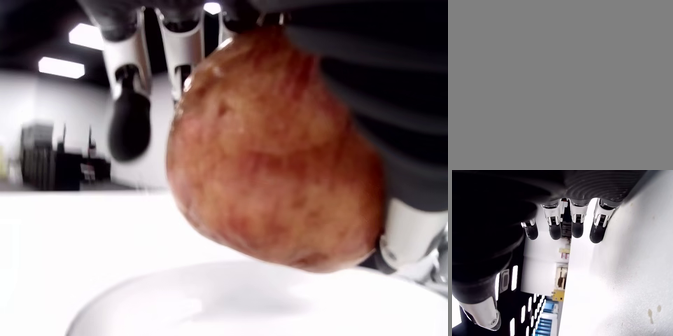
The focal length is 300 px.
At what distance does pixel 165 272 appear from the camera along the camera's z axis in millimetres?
156

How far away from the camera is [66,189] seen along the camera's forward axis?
425.9cm
